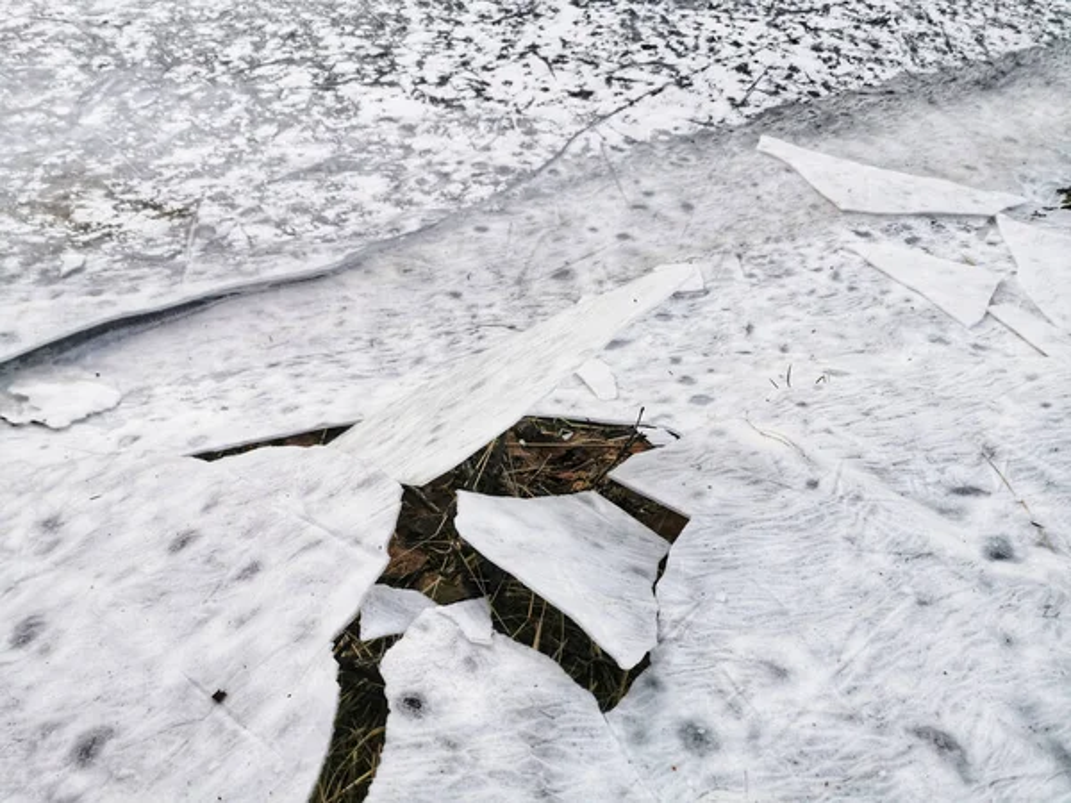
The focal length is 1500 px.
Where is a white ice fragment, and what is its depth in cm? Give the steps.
Position in the image: (497, 386)
Edges: (368, 461), (689, 272)
Apparent size = sqrt((689 - 368)^2 + (461 - 272)^2) = 373 px
Physical size ≈ 42.0 cm
Depth = focal length * physical size / apparent size = 1500 * 42.0 / 373 = 168.9 cm
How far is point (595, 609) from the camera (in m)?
1.462
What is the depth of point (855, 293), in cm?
200.1
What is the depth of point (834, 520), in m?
1.584
